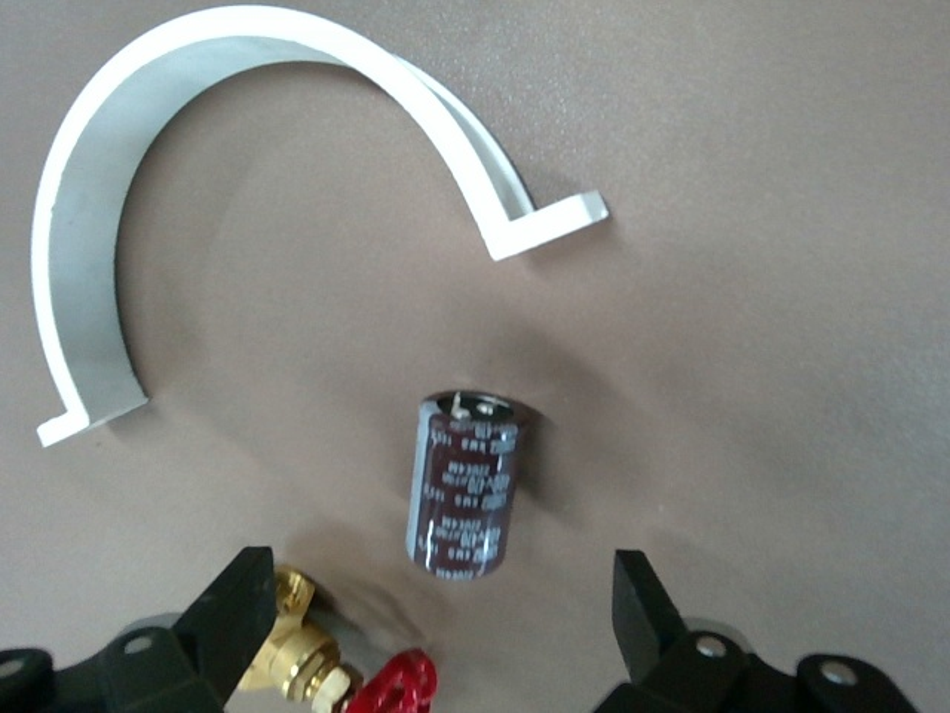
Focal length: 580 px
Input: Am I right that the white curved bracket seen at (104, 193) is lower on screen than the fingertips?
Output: nope
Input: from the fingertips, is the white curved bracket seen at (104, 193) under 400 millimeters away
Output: yep
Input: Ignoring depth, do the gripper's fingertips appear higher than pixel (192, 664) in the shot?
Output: yep
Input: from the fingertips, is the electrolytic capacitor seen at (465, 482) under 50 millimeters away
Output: yep
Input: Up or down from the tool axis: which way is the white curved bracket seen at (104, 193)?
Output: up
